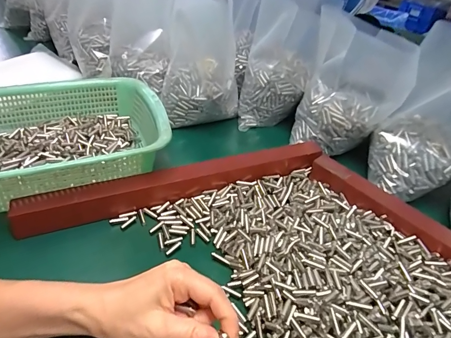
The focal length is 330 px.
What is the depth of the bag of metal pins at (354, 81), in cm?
49.5
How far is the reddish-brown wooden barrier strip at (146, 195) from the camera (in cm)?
43.2
